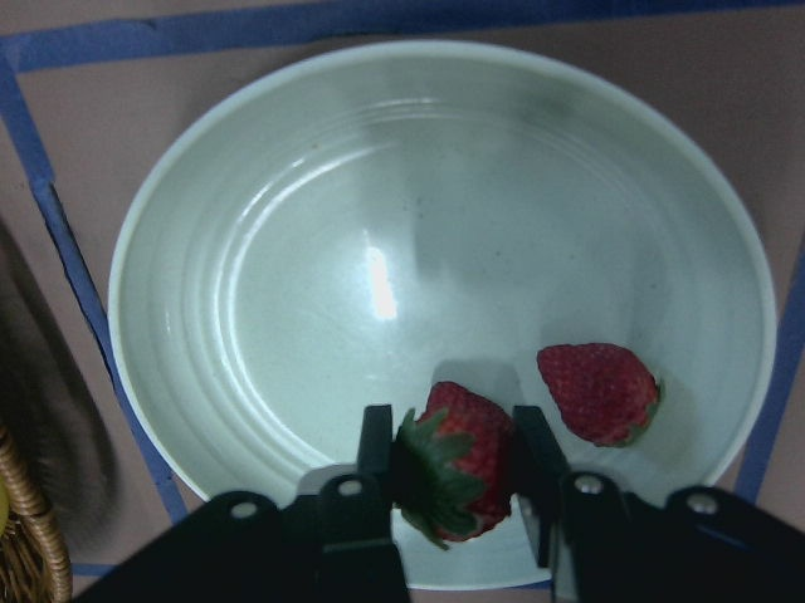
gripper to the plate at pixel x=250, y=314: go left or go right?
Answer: left
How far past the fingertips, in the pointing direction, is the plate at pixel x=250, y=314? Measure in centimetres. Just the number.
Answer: 3.9
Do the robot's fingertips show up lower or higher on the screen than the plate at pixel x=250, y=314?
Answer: lower
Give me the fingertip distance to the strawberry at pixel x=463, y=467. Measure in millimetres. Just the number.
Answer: 31
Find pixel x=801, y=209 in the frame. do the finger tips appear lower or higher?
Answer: lower
